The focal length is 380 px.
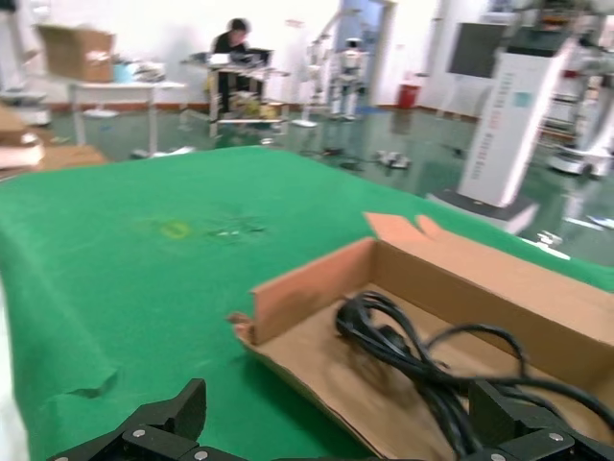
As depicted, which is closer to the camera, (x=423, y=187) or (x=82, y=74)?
(x=82, y=74)

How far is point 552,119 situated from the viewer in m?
5.175

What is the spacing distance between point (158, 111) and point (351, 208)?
199.40 inches

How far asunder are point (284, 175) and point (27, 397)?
0.572m

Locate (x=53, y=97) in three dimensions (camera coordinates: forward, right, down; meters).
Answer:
(4.112, -2.831, -1.496)

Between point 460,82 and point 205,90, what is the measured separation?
442.8 centimetres

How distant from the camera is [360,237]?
1.760 ft

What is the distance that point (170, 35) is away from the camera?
444.6cm

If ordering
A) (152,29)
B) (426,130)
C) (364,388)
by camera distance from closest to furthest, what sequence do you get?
(364,388)
(152,29)
(426,130)

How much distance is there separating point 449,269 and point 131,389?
1.008 ft

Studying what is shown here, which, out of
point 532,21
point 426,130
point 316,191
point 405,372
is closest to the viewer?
point 405,372

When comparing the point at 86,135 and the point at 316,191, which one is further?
the point at 86,135

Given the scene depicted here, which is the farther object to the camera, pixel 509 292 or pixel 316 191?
pixel 316 191

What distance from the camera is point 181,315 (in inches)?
13.48

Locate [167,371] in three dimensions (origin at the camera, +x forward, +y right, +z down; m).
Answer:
(0.284, -0.107, 0.105)

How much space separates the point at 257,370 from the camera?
0.296 meters

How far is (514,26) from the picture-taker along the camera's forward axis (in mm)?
2263

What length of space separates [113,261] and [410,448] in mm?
339

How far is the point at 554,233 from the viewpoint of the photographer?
2.884 metres

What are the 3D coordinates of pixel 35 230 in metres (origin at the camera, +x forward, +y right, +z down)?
(0.443, -0.326, -0.003)

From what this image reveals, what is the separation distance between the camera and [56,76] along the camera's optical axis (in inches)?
91.18

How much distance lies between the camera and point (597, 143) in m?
4.587

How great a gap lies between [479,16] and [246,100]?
4476 mm
